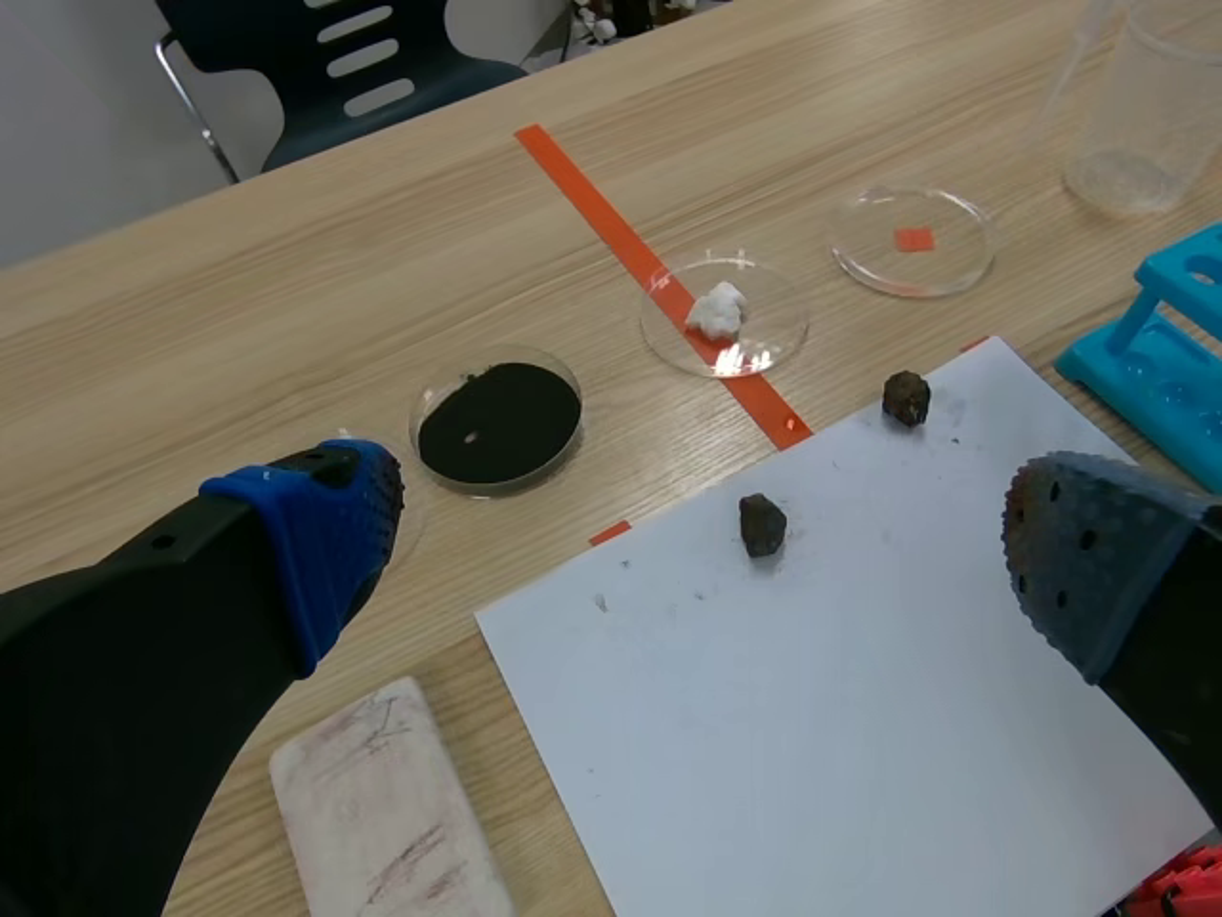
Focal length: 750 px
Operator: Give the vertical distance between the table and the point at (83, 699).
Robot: Roughly 0.245 m
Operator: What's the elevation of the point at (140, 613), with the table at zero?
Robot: Roughly 0.244 m
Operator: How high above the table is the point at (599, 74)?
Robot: Roughly 0.000 m
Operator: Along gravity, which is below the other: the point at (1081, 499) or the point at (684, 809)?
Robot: The point at (684, 809)
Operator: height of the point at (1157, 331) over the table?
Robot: Roughly 0.016 m
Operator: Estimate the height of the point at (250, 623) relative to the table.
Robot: Roughly 0.228 m
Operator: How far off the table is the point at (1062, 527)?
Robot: Roughly 0.220 m
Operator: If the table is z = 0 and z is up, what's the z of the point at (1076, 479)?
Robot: Roughly 0.225 m
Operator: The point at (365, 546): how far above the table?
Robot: Roughly 0.213 m
